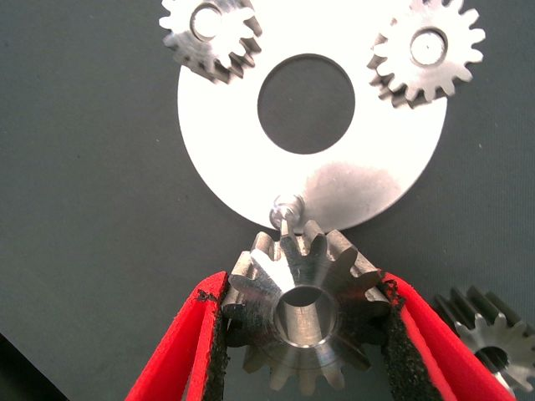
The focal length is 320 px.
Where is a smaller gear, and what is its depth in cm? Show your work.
Position in the image: (424, 52)
Edge pixels: (374, 52), (480, 52)
Apparent size = 480 − 374 = 106 px
True size ≈ 4.0 cm
Depth = focal length × true size ÷ apparent size = 320 × 4.0 ÷ 106 = 12.1 cm
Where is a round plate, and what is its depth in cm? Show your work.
Position in the image: (346, 183)
Edge pixels: (179, 115), (444, 115)
Apparent size = 444 − 179 = 265 px
True size ≈ 13.3 cm
Depth = focal length × true size ÷ apparent size = 320 × 13.3 ÷ 265 = 16.1 cm
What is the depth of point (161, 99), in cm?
17.7
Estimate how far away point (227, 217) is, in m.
0.19
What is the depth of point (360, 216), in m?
0.17
